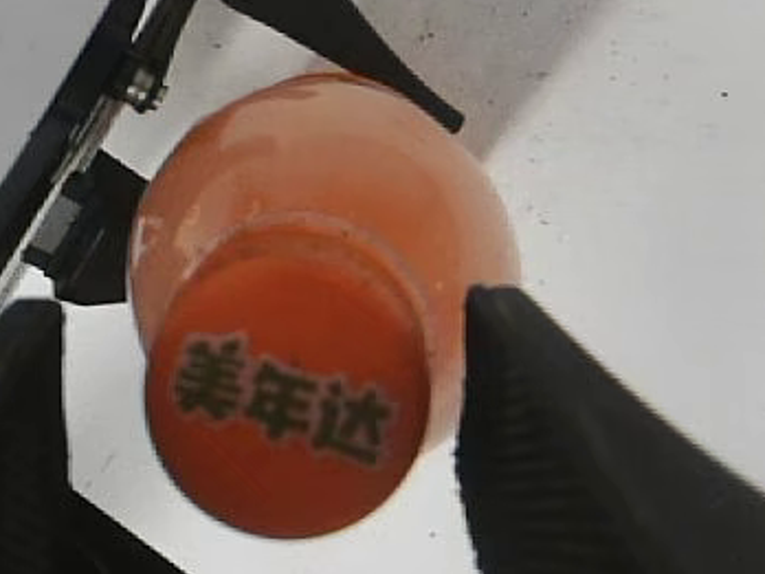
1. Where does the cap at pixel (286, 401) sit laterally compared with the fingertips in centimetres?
0.2 right
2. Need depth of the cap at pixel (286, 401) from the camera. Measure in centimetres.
10.5
